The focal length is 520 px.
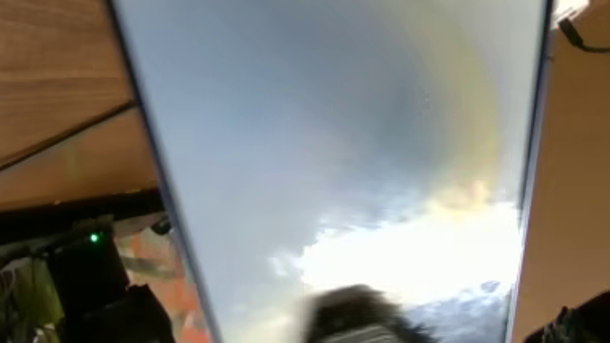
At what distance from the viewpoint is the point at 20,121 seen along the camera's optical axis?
30.1 cm

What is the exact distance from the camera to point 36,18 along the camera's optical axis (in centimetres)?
22.5

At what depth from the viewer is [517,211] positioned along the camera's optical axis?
115 millimetres

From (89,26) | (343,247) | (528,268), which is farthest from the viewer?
(528,268)

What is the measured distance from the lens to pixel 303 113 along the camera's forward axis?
0.312 ft

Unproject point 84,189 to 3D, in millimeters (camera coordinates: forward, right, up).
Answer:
(457, -193, -15)

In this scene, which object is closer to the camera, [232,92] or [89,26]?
[232,92]

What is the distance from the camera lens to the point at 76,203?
477 millimetres

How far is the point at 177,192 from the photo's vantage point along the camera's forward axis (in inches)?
4.02

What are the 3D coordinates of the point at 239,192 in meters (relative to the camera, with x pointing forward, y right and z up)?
(0.103, -0.013, -0.004)

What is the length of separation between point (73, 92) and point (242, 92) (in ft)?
0.790

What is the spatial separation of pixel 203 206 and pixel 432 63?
0.051m

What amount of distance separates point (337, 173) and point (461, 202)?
2.8 centimetres

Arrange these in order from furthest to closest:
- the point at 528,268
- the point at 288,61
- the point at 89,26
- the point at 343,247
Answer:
1. the point at 528,268
2. the point at 89,26
3. the point at 343,247
4. the point at 288,61

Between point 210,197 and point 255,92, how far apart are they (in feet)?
0.079

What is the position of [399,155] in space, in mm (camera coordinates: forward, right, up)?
(102, 18, 3)

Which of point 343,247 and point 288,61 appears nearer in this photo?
point 288,61

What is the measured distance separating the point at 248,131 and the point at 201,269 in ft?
0.116

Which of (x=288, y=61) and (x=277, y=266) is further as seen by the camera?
(x=277, y=266)

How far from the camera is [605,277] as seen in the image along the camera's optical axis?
751 millimetres

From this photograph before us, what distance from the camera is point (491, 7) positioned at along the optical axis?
8.9cm

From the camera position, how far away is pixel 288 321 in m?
0.124
